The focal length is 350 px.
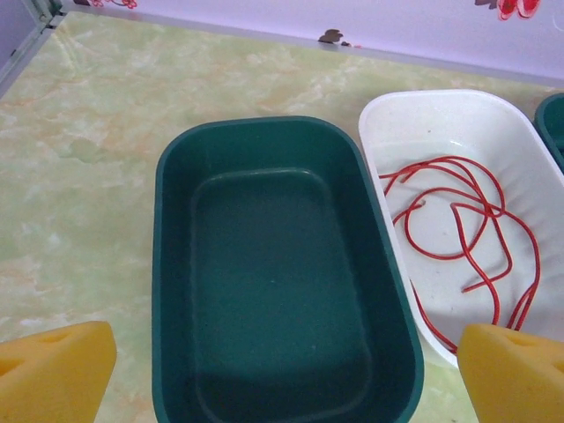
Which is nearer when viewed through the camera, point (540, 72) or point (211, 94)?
point (211, 94)

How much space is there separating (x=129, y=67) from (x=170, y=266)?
11.12 inches

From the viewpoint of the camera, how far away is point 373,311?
26.9 cm

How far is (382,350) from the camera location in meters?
0.256

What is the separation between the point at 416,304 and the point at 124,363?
218mm

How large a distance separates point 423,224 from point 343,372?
156 mm

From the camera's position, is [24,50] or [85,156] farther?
[24,50]

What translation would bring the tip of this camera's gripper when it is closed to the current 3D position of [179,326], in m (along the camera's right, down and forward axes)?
(-0.075, 0.054, 0.155)

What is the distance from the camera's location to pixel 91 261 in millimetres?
296

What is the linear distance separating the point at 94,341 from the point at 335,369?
0.711ft

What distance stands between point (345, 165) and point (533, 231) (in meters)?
0.182

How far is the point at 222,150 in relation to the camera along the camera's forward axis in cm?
30.9

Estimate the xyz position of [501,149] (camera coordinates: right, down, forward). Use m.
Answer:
(0.217, -0.061, 0.338)

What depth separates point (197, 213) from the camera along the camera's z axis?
1.041ft

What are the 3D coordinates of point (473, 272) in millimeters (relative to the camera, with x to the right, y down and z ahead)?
(172, 55, 309)

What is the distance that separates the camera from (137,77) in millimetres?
403

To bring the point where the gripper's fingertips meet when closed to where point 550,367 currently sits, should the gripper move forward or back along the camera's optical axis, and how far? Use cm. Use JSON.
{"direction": "back", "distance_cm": 2.8}

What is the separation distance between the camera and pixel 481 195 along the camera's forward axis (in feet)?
1.124

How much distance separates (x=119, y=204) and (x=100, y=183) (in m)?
0.031

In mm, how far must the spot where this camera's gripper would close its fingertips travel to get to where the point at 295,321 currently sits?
193

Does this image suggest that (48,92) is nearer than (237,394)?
No

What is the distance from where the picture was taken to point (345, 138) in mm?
291

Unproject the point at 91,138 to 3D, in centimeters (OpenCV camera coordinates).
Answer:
(-19.8, -7.5, 35.7)

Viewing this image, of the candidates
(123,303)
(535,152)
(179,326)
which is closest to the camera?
(179,326)

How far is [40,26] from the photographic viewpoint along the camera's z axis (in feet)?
1.567

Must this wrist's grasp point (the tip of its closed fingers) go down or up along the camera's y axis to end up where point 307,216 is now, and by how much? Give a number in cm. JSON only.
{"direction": "up", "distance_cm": 2.5}

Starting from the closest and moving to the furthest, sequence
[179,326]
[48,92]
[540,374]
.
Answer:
[540,374] < [179,326] < [48,92]
